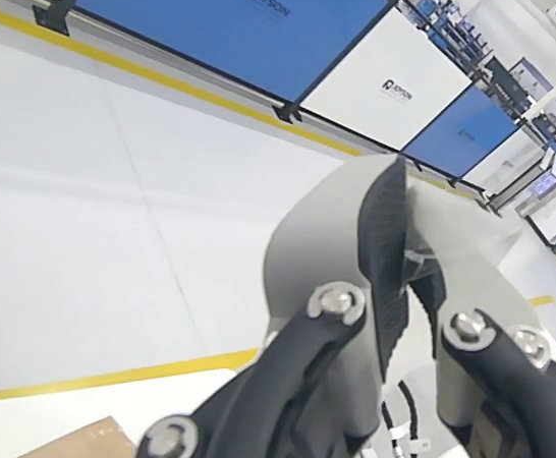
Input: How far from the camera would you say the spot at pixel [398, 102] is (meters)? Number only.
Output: 3.70
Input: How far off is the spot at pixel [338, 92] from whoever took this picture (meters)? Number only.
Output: 3.38
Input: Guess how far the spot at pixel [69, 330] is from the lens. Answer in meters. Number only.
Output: 1.48
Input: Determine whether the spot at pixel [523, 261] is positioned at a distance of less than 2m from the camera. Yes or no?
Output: no
